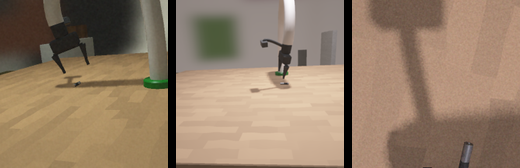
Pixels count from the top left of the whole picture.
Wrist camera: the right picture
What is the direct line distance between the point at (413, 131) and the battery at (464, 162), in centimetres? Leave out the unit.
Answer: 6.3
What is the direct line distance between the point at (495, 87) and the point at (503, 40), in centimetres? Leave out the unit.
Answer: 5.3
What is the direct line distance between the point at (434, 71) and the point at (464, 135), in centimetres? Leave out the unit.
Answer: 7.9
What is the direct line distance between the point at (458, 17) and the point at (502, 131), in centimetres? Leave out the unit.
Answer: 13.8
